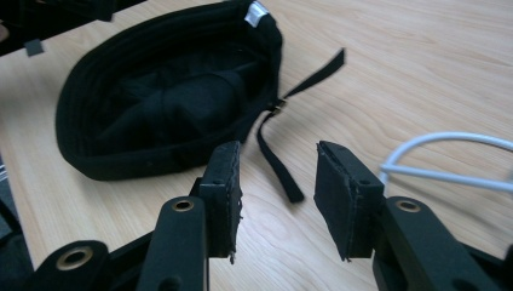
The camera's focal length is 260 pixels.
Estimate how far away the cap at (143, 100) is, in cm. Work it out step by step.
Actual size ≈ 19.2 cm
Edge pixels: (55, 122), (280, 66)
Size in the image = √((280 - 55)² + (122 - 66)²) = 232 px
Depth = focal length × actual size / size in the image = 260 × 19.2 / 232 = 21.5 cm
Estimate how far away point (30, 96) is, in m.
0.296
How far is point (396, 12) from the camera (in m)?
0.342
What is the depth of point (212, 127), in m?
0.202
